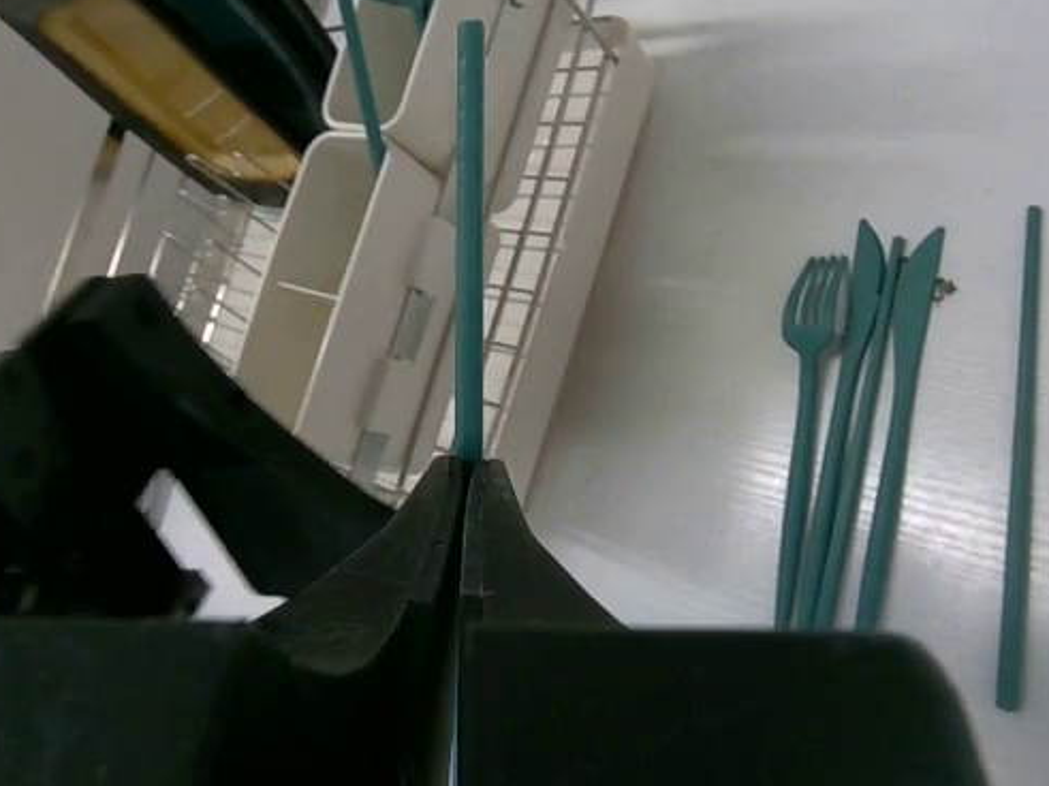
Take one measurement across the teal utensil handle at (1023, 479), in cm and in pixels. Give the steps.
Physical size ≈ 18.7 cm
Edges: (1009, 710), (1040, 209)
Size in pixels = sqrt((1040 - 1009)^2 + (710 - 209)^2) = 502 px
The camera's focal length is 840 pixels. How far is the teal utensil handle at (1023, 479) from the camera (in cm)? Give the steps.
Distance = focal length * physical size / size in pixels = 840 * 18.7 / 502 = 31.3 cm
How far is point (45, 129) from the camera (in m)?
0.683
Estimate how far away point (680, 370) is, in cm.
41.1
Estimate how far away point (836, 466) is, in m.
0.348
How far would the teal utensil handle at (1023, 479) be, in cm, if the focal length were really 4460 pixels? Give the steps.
Distance = focal length * physical size / size in pixels = 4460 * 18.7 / 502 = 166.1 cm
